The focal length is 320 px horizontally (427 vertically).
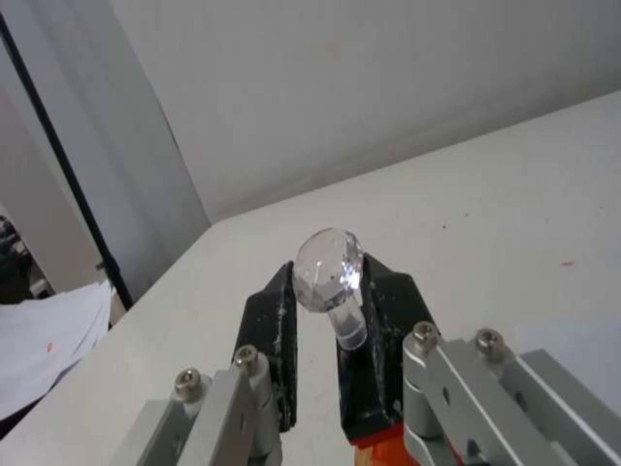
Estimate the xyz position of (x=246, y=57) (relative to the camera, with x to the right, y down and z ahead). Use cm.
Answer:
(-10.3, -21.4, 50.3)

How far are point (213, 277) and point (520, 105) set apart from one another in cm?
42.6

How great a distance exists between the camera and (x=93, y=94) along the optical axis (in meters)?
0.649

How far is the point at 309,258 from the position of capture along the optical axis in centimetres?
12.2

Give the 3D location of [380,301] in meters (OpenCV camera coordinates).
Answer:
(0.022, 0.016, 0.100)

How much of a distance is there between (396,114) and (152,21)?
44.2 centimetres

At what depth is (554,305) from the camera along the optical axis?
182 millimetres

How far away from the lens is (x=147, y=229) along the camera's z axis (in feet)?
2.483

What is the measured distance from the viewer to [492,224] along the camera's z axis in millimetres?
261

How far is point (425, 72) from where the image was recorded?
1.338ft

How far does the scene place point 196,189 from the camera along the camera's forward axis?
66.6 centimetres

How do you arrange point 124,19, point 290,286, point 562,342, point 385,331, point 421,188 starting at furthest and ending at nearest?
point 124,19, point 421,188, point 562,342, point 290,286, point 385,331

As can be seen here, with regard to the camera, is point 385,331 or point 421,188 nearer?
point 385,331

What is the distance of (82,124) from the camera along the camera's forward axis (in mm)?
687

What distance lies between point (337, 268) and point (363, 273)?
1.2 centimetres

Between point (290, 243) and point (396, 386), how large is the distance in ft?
1.052

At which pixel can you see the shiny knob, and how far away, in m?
(326, 269), 0.116 m

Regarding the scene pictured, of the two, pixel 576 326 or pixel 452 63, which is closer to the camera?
pixel 576 326
